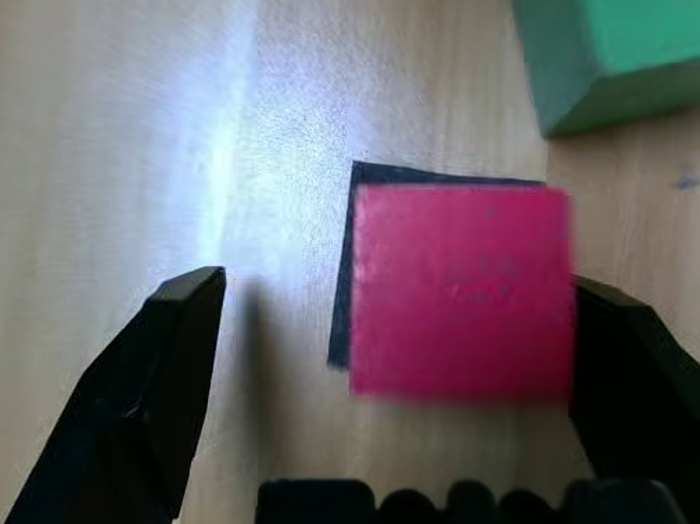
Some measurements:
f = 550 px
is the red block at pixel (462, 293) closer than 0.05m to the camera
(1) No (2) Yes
1

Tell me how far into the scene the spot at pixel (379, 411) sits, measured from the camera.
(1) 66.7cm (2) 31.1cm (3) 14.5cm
3

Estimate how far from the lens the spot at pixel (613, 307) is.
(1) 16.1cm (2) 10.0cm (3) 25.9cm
2

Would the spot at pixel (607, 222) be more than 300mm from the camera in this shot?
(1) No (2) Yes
1

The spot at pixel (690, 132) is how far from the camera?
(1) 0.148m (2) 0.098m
1

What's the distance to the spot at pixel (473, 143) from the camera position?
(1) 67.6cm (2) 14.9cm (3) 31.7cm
2

